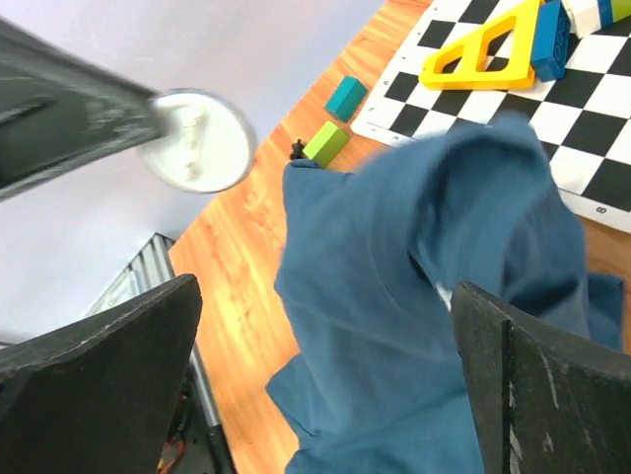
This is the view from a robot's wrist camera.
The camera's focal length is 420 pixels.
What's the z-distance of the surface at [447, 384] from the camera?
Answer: 30.3 centimeters
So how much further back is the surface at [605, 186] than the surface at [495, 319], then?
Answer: 21.3 centimeters
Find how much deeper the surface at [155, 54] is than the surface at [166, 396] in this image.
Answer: 42.7 centimeters
